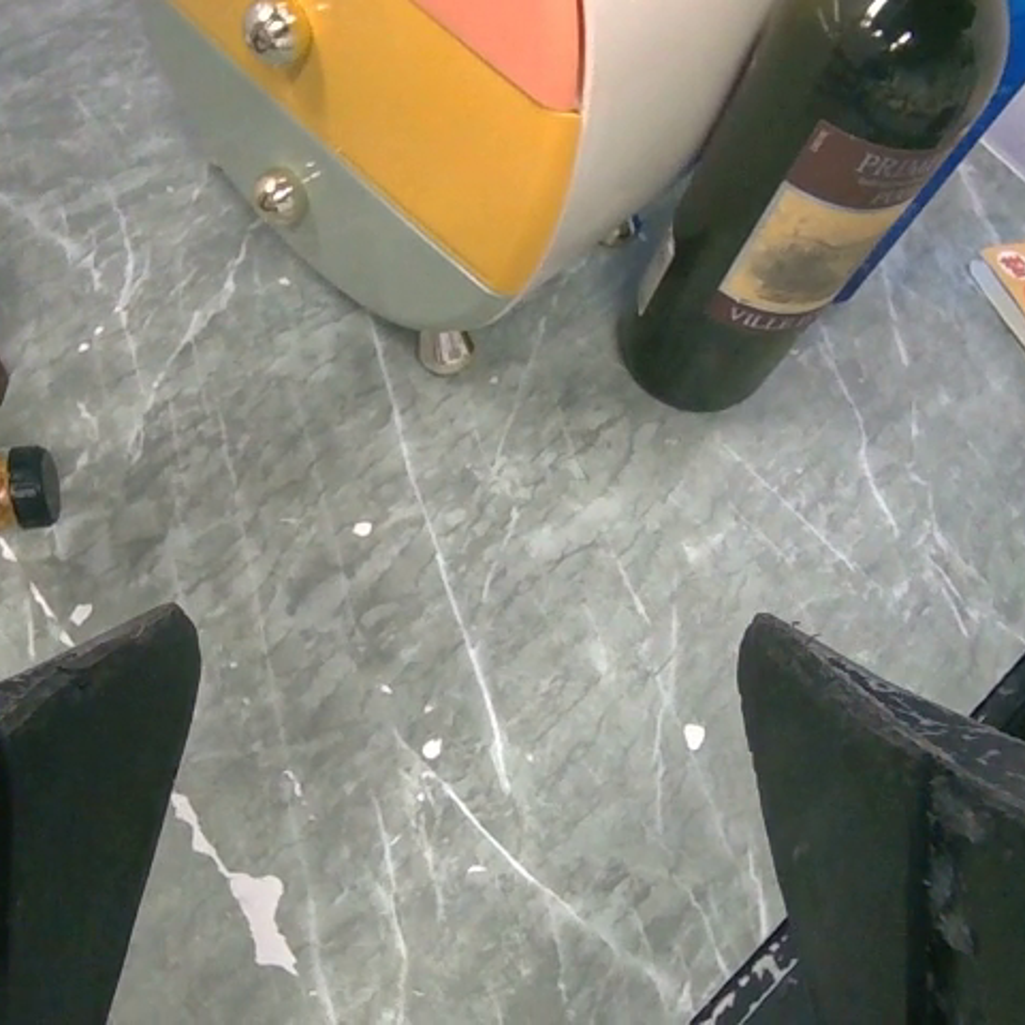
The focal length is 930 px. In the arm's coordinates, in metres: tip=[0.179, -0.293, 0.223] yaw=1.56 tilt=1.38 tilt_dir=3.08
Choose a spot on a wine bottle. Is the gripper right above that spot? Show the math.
Wine bottle: at (797, 193)
Spot straight below the gripper: (356, 837)
Gap right in the picture ≈ 0.122 m
Gap up in the picture ≈ 0.192 m
Picture right, in the arm's axes = (cos(yaw), sin(yaw)) = (cos(1.56), sin(1.56)) = (0.011, 1.000)
Picture up, in the arm's axes = (-sin(yaw), cos(yaw)) = (-1.000, 0.011)
Move = gap right × picture right + gap up × picture up = 0.122 × (0.011, 1.000) + 0.192 × (-1.000, 0.011) = (-0.191, 0.124) m
New position = tip + move = (0.179, -0.293) + (-0.191, 0.124) = (-0.012, -0.169) m
Length of the move = √((-0.191)² + 0.124²) = 0.228 m
Lined up (within 0.02 m)? 0.228 ≥ 0.02, so no
